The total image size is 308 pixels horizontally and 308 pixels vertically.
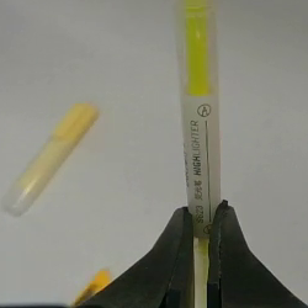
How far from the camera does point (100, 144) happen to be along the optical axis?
17.96 inches

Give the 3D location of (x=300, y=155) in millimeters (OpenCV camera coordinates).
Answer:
(121, 1, 392)

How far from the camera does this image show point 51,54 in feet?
1.810

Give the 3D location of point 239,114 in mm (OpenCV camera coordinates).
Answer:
(78, -36, 434)

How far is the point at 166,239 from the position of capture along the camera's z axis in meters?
0.115

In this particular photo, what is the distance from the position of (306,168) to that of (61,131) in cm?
22.2

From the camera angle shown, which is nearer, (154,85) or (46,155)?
(46,155)

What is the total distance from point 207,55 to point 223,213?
0.144 ft

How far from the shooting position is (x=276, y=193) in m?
0.378

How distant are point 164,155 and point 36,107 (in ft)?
0.507

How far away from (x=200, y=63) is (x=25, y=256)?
0.328 metres

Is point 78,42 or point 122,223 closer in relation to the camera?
point 122,223

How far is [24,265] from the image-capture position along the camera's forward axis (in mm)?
404

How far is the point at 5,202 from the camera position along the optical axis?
17.27 inches

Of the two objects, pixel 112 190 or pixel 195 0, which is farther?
pixel 112 190

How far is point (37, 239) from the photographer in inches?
16.33

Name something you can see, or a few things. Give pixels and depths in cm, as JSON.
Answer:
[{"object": "yellow highlighter", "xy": [193, 42], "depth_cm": 11.6}]

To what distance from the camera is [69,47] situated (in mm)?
551
